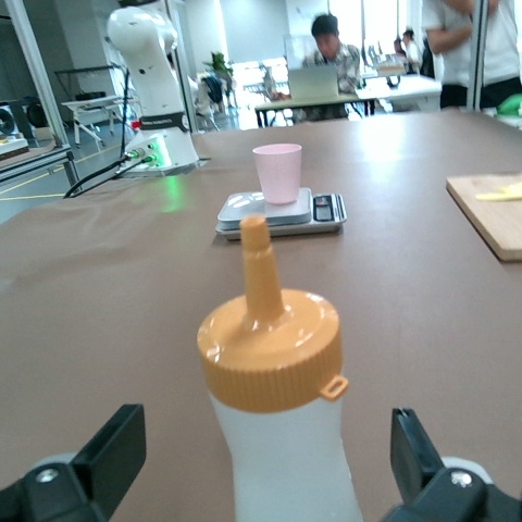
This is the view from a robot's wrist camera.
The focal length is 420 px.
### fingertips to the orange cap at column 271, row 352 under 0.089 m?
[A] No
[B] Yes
B

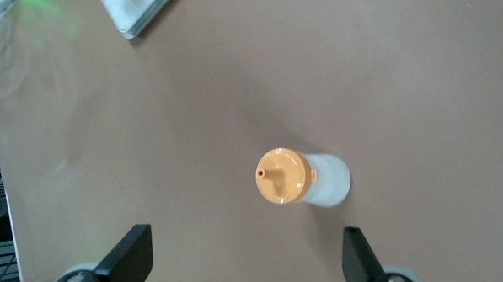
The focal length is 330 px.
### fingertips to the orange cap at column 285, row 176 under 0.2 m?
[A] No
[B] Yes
B

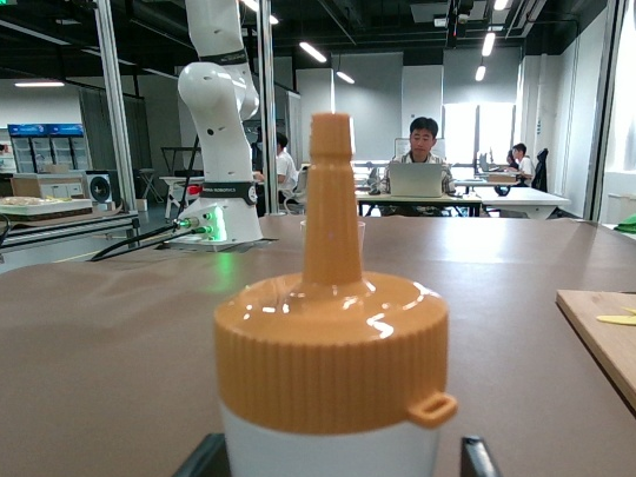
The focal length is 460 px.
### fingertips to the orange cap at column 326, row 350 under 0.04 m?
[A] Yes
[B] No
B

